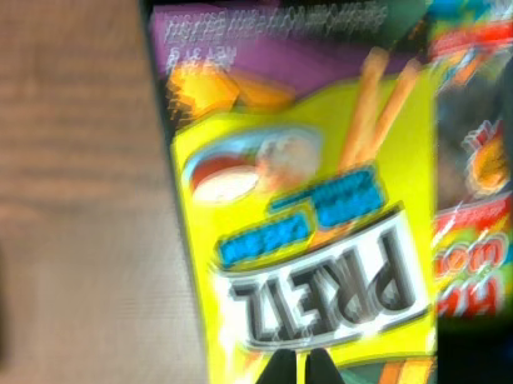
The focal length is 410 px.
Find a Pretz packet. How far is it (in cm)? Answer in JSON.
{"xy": [302, 86], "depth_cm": 11.6}
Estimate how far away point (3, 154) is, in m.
0.212
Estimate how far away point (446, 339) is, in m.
0.209
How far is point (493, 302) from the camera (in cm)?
20.0
